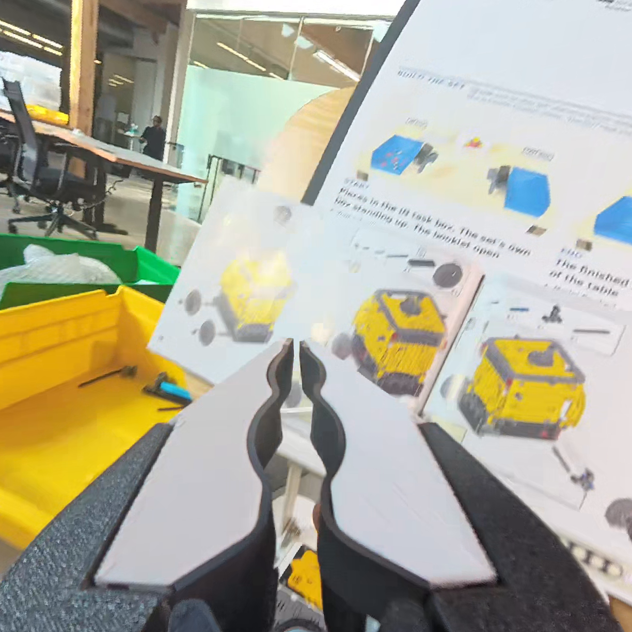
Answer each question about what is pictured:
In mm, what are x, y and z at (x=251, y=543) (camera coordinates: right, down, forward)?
(-11, 38, 64)

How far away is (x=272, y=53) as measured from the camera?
535.5 cm

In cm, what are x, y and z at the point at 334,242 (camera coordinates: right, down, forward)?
(1.1, -4.1, 26.4)

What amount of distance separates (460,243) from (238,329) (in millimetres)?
142

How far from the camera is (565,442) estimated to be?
20.2 cm

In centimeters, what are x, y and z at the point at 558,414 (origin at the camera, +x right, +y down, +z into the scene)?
(12.2, 5.2, 20.7)

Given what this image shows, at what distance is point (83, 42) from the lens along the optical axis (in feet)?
16.132

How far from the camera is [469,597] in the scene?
56 mm

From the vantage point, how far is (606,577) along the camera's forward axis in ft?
0.590

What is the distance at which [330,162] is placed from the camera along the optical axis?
0.287 metres

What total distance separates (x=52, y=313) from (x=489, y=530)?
0.489 meters

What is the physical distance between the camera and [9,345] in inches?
15.76

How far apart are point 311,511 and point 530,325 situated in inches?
11.21

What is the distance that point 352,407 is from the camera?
0.325 feet

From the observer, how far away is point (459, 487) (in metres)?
0.076
